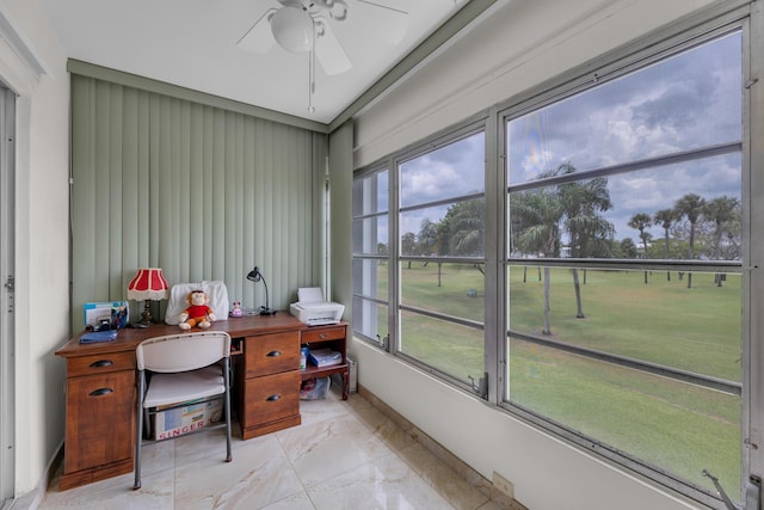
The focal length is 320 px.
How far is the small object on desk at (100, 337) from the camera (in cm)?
192.0
